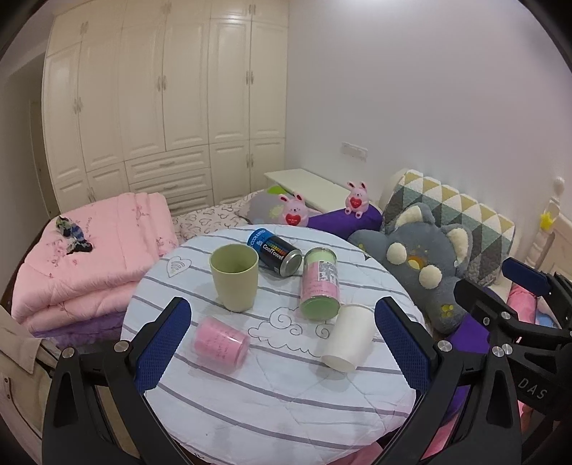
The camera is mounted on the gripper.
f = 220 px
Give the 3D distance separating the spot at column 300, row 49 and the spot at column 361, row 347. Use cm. 221.8 cm.
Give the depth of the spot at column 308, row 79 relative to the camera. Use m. 1.591 m.
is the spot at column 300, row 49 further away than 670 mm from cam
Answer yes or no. Yes.
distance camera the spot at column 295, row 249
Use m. 0.437 m.
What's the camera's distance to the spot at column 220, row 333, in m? 0.269 m.
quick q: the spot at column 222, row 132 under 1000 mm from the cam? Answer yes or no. No.
